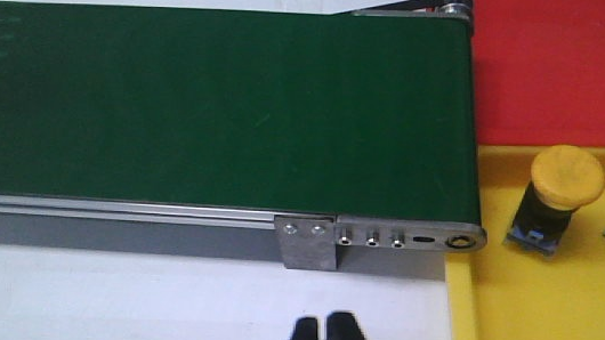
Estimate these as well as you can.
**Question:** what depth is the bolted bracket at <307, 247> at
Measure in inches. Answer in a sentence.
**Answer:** The bolted bracket at <307, 247> lies at roughly 13.1 in from the camera.

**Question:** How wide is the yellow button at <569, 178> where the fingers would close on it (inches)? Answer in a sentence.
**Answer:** The real width of the yellow button at <569, 178> is roughly 1.5 in.

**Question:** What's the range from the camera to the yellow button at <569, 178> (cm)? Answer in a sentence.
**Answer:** Looking through the camera, the yellow button at <569, 178> is about 30.2 cm away.

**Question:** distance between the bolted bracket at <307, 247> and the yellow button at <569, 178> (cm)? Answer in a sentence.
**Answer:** The direct distance between the bolted bracket at <307, 247> and the yellow button at <569, 178> works out to 14.9 cm.

